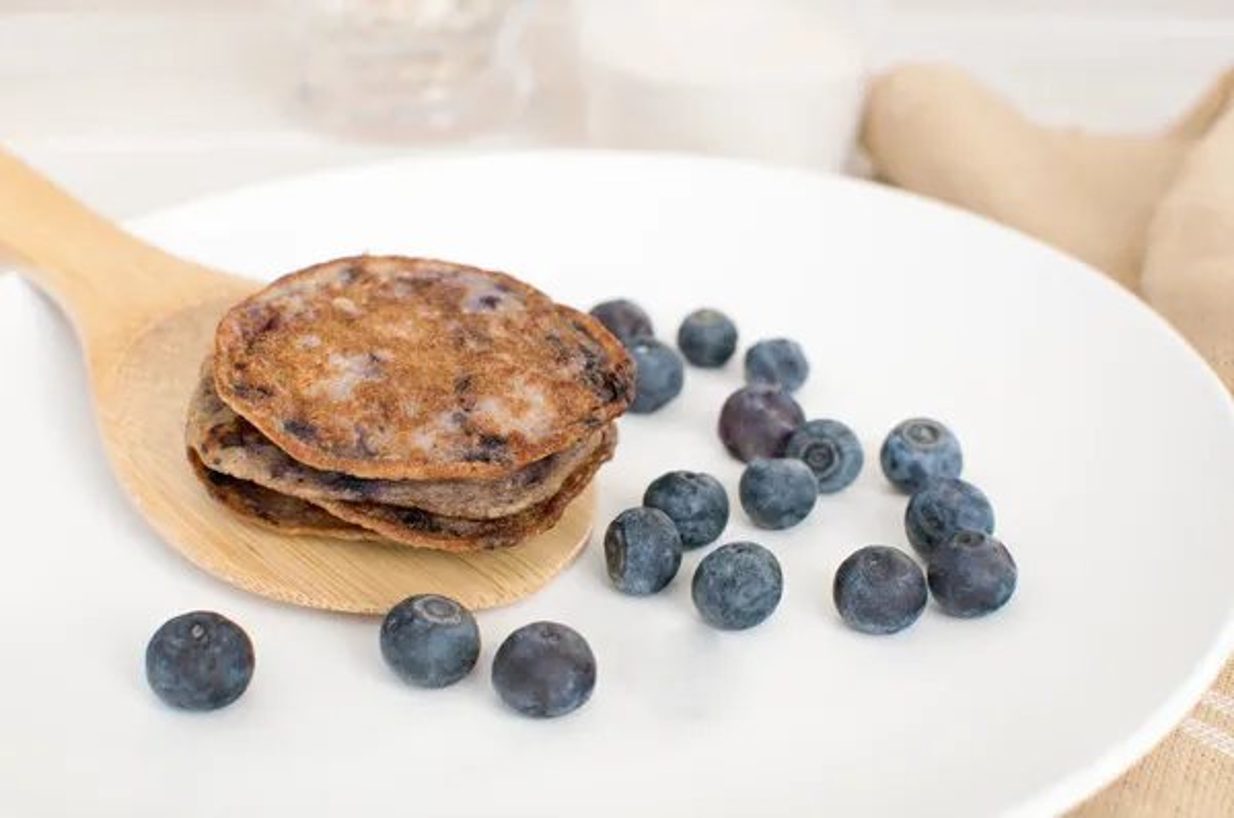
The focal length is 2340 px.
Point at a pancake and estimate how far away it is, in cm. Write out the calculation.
Location: (400, 516)
Edges: (223, 504), (564, 512)
Size in pixels = √((564 - 223)² + (512 - 504)²) = 341 px
Actual size ≈ 5.0 cm
Depth = focal length × actual size / size in pixels = 2340 × 5.0 / 341 = 34.3 cm
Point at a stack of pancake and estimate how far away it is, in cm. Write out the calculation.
Location: (404, 405)
Edges: (190, 405), (630, 397)
Size in pixels = √((630 - 190)² + (405 - 397)²) = 440 px
Actual size ≈ 6.5 cm
Depth = focal length × actual size / size in pixels = 2340 × 6.5 / 440 = 34.6 cm
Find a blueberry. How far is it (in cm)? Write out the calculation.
Location: (200, 662)
Edges: (147, 666), (253, 656)
Size in pixels = √((253 - 147)² + (666 - 656)²) = 106 px
Actual size ≈ 1.5 cm
Depth = focal length × actual size / size in pixels = 2340 × 1.5 / 106 = 33.1 cm
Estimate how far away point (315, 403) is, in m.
0.345
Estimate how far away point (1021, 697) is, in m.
0.323
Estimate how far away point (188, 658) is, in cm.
31.5
